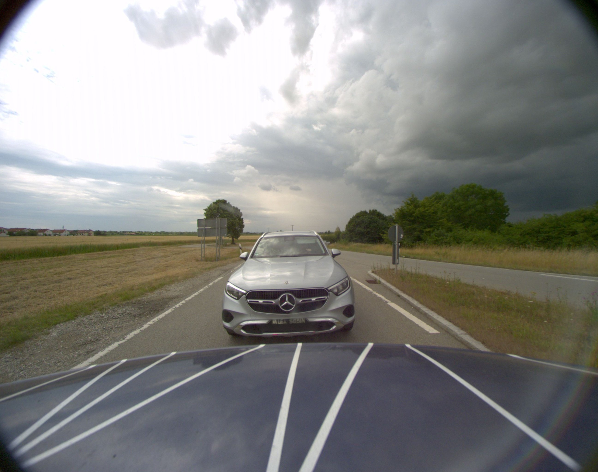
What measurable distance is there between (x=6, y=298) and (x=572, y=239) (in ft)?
101

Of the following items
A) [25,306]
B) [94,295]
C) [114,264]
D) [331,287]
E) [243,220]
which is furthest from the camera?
[243,220]

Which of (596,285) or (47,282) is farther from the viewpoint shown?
(47,282)

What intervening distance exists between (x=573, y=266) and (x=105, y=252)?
34507 mm

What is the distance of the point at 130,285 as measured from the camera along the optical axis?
25.3 feet

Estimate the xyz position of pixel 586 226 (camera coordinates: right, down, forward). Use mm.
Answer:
(21404, -875, 15711)

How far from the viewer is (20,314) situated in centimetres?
495

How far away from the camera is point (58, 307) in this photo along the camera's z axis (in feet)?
17.8

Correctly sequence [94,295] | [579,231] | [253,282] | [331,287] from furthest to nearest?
[579,231]
[94,295]
[253,282]
[331,287]

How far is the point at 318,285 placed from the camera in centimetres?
282

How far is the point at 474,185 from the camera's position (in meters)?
25.3

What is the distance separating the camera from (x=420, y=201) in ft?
78.6

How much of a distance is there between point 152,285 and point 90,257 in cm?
1574

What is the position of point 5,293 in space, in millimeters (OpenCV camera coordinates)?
(-9379, 1772, 6686)

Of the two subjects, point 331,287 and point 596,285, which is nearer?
point 331,287

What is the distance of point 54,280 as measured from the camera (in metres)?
8.92

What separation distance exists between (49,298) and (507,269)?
702 inches

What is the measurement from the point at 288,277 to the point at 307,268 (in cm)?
54

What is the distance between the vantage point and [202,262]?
1419cm

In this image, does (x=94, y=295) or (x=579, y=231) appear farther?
(x=579, y=231)

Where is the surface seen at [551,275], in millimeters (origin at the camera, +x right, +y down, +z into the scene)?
(10616, 1549, 8856)

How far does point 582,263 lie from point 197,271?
18544 millimetres

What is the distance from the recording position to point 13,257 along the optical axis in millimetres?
15100
